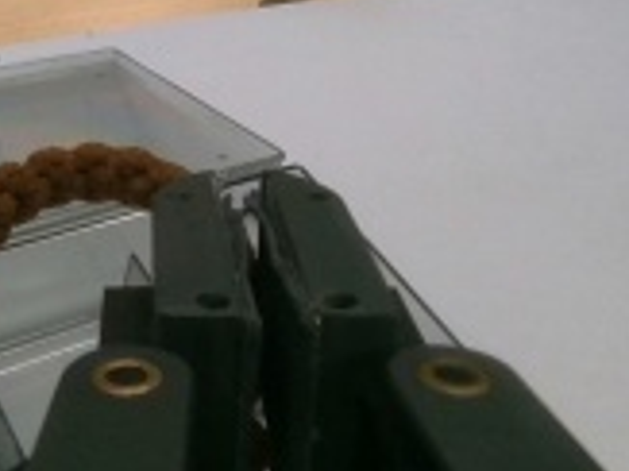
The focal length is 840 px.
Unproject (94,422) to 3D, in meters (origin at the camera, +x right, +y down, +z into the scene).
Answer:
(-0.017, 0.015, 0.065)

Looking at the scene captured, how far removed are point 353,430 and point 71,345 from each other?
0.625ft

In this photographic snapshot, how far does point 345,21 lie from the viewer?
0.45 metres

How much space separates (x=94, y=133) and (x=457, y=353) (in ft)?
0.88

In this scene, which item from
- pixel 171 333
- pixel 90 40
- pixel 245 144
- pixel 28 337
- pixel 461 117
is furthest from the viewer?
pixel 461 117

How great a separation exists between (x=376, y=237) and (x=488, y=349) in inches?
2.31

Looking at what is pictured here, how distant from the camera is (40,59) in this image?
343 millimetres

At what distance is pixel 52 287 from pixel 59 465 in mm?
195

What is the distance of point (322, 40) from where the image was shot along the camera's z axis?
1.407 feet

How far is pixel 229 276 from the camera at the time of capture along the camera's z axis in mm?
86

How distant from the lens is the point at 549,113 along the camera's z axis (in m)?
0.44

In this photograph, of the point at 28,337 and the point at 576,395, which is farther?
the point at 576,395

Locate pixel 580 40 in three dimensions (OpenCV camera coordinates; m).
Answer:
(0.149, -0.112, 0.510)

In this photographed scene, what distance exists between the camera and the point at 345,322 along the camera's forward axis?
0.261 feet

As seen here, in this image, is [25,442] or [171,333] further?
[25,442]

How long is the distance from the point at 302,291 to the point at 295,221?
14 mm

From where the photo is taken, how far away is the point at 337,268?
0.287 feet

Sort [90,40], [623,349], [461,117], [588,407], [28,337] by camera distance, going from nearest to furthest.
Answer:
[28,337]
[588,407]
[623,349]
[90,40]
[461,117]

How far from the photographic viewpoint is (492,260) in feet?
1.15

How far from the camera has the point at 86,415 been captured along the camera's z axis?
6.6 cm

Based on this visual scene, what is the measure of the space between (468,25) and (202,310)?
435 millimetres

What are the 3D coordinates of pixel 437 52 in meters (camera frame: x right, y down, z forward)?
(0.062, -0.096, 0.454)

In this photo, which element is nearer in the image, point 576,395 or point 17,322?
point 17,322
